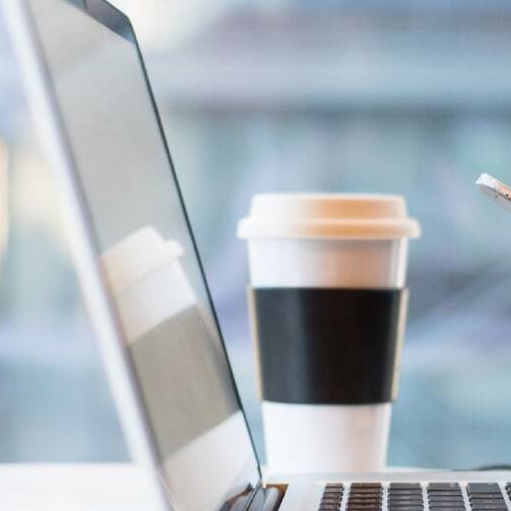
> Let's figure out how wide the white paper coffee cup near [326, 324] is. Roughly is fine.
8 cm
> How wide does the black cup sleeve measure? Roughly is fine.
8 cm
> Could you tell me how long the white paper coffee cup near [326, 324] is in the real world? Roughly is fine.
15 cm
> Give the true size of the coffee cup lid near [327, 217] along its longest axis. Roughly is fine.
9 cm
